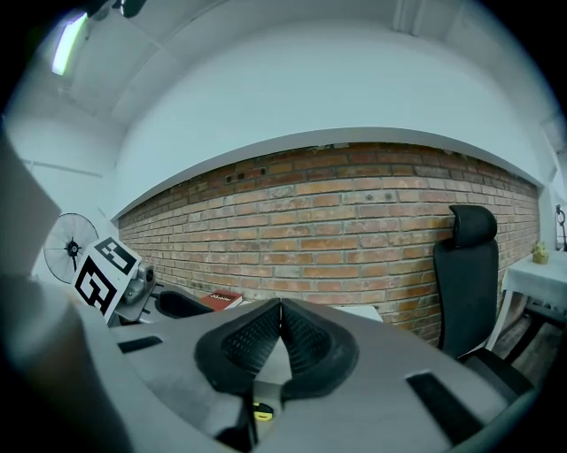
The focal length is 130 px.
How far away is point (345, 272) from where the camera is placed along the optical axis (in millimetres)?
483

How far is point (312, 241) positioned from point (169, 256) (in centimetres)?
93.4

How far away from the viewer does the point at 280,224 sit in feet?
1.810

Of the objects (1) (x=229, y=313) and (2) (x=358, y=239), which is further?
(2) (x=358, y=239)

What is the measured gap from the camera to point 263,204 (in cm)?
57.1

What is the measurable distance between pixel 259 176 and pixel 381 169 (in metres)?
0.522

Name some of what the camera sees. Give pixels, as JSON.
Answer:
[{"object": "knife", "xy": [261, 412]}]

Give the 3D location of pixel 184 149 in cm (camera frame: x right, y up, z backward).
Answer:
(-51.4, 40.5, -53.7)

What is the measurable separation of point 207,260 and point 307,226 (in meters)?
0.546

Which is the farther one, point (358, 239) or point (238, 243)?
point (238, 243)

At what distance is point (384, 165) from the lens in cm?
44.1

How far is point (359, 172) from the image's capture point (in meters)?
0.471

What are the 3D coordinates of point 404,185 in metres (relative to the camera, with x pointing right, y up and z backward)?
(0.484, 0.174, -0.421)

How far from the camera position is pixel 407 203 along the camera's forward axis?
0.419 m

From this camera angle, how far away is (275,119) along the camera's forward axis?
1.359 ft

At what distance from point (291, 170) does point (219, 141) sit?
339 mm

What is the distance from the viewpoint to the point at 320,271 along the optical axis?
509 mm

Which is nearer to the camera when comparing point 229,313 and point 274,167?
point 229,313
